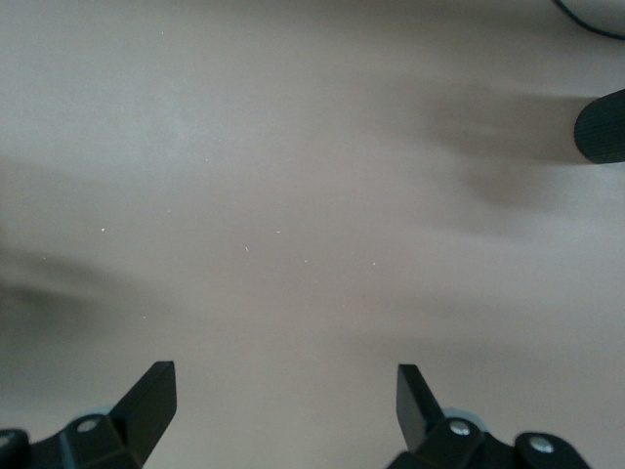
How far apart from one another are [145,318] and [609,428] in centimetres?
75.3

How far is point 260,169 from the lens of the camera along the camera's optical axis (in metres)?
0.561

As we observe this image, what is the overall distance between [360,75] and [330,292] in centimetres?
32.3

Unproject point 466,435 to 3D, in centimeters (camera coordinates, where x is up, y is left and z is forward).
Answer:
(-5.3, -4.1, 10.0)

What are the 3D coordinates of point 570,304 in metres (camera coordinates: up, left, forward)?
(-0.105, -0.394, 0.577)

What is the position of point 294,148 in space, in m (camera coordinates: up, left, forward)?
(0.130, 0.030, 0.557)

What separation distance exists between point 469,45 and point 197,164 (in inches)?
16.99

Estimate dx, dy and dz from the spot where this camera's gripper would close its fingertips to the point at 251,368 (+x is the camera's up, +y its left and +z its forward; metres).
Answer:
(-0.149, 0.089, 0.429)

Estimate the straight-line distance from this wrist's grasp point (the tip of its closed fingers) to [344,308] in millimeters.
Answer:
424

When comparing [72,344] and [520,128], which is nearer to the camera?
[520,128]

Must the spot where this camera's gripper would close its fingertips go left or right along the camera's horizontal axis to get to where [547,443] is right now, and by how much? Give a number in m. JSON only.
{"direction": "right", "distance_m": 0.070}

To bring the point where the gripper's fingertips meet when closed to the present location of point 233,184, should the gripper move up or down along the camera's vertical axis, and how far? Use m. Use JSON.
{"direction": "up", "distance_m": 0.137}

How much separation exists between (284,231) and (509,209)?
33.8 cm

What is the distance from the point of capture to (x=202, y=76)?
1.799 feet

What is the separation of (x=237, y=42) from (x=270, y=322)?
0.418 metres

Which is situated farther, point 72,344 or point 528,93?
point 72,344

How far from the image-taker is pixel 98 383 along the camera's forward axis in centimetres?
59.8

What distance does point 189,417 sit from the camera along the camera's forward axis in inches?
23.72

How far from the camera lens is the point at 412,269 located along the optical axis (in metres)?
0.574

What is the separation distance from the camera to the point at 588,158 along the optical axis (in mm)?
553

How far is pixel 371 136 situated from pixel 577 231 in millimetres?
343

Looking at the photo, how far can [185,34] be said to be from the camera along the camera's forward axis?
543 mm

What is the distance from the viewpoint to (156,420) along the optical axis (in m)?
0.133

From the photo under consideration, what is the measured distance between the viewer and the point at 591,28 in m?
0.534

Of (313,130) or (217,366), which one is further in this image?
(217,366)
